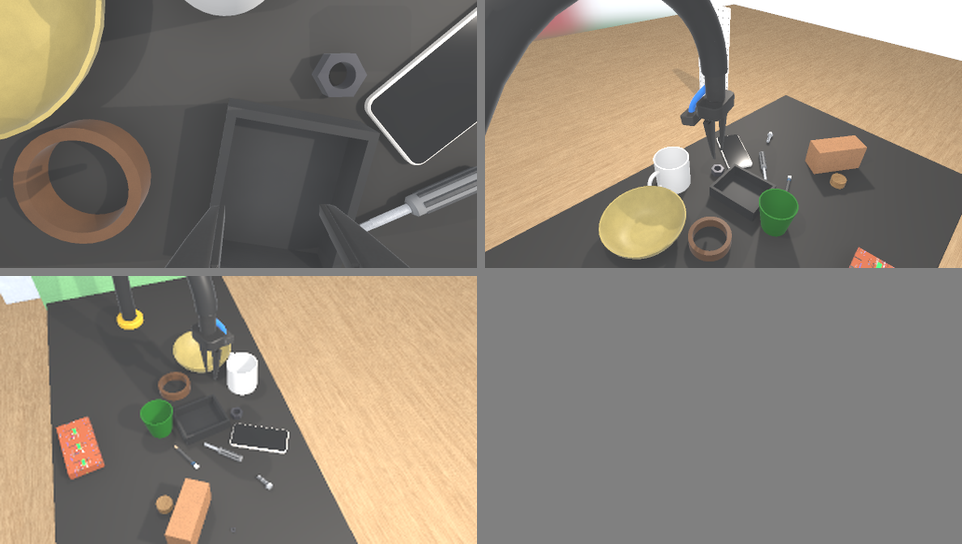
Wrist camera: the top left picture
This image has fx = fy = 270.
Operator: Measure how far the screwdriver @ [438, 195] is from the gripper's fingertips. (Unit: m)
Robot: 0.20m
